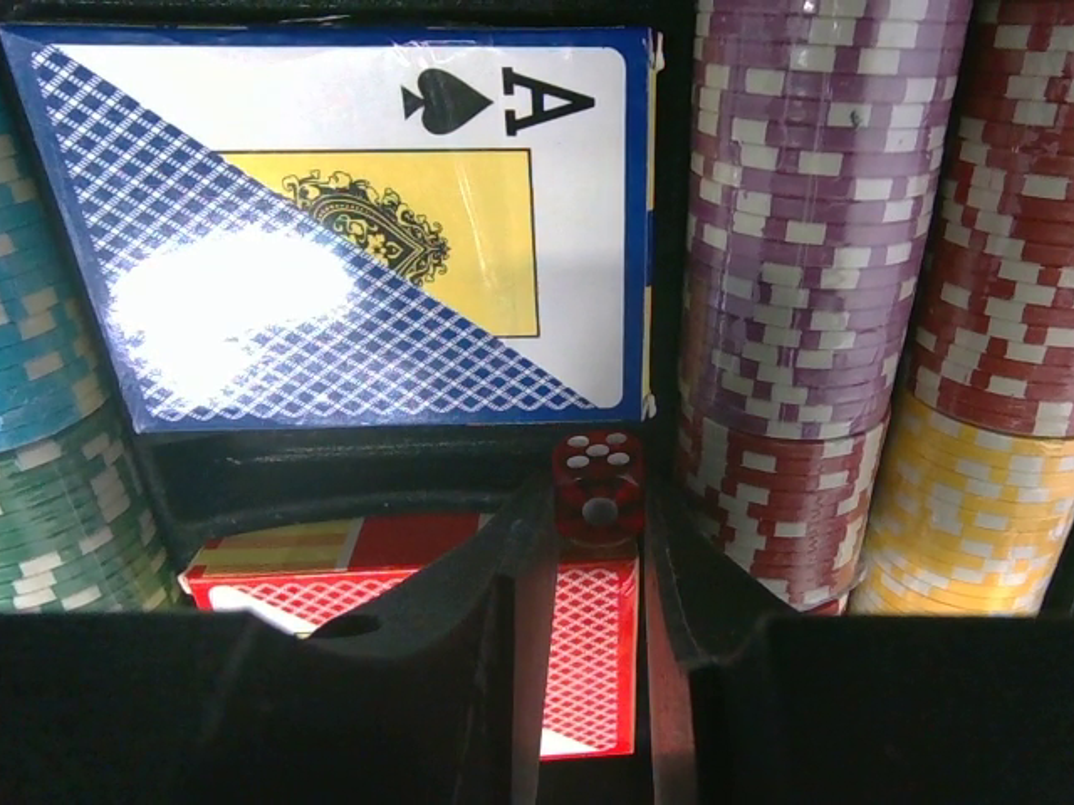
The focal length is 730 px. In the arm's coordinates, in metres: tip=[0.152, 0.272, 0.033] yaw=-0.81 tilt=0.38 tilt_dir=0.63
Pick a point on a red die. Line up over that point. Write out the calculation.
Red die: at (598, 460)
Going straight down, the gripper lands at: (601, 490)
Error right in the picture ≈ 0.000 m
Error up in the picture ≈ 0.009 m
Picture right, in the arm's axes = (cos(yaw), sin(yaw)) = (cos(-0.81), sin(-0.81)) = (0.689, -0.724)
Picture up, in the arm's axes = (-sin(yaw), cos(yaw)) = (0.724, 0.689)
Move = error right · picture right + error up · picture up = 0.000 · (0.689, -0.724) + 0.009 · (0.724, 0.689) = (0.007, 0.006) m
Target = tip + move = (0.152, 0.272) + (0.007, 0.006) = (0.159, 0.278) m
Length of the move = √(0.007² + 0.006²) = 0.009 m
Lined up before the move (within 0.02 m)? 0.009 < 0.02, so yes
